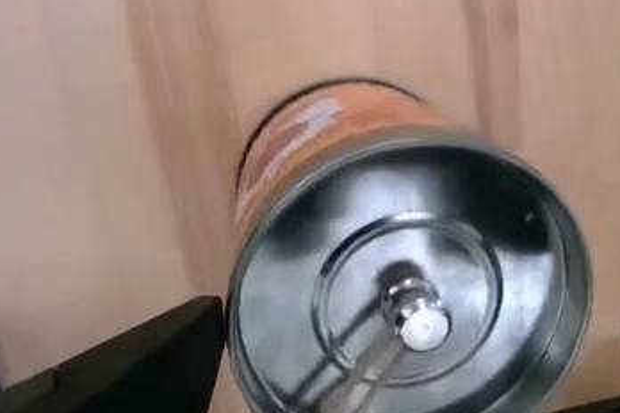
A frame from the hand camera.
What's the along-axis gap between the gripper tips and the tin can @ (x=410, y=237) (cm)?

1.4 centimetres ahead.

